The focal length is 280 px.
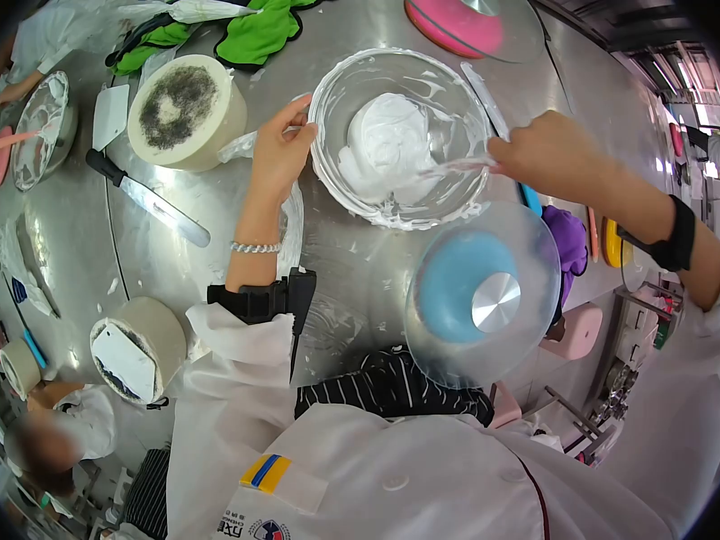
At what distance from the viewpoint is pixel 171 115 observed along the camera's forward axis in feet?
0.750

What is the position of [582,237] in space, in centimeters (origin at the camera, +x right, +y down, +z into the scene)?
(43.7, -6.7, 41.0)

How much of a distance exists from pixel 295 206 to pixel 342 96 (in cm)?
16.2

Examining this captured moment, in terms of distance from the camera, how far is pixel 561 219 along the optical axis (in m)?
0.416

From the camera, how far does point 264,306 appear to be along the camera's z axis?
9.92 inches

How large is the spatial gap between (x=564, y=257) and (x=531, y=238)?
0.420ft

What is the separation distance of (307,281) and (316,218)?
130 mm

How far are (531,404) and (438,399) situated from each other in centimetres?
270.0

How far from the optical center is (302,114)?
0.271 m

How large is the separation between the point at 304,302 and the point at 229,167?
0.242 m

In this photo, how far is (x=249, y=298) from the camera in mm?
242

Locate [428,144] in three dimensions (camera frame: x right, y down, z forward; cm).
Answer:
(10.3, -18.8, 37.6)

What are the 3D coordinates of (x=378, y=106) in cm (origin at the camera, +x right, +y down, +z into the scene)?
(2.7, -22.8, 33.8)

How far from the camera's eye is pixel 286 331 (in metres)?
0.275

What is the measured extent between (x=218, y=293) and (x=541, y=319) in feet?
1.621

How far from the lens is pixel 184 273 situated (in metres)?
0.362

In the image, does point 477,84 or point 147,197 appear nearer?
point 147,197

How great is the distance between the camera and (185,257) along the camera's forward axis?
1.172 ft

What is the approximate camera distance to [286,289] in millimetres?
275
